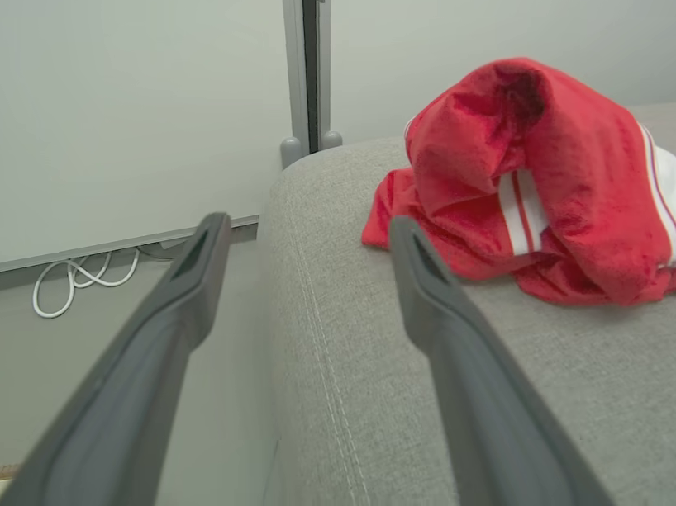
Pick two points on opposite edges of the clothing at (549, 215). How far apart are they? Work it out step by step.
Actual span ≈ 12.7 cm
Endpoints: (523, 290), (593, 90)
Apparent span = sqrt((593 - 523)^2 + (290 - 90)^2) = 212 px
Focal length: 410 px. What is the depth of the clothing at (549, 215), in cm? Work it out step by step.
Depth = focal length * actual span / apparent span = 410 * 12.7 / 212 = 24.6 cm
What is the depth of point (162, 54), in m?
0.615
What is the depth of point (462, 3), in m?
0.680
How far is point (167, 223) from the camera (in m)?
0.785
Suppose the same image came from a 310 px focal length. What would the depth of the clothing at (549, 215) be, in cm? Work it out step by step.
Depth = focal length * actual span / apparent span = 310 * 12.7 / 212 = 18.6 cm
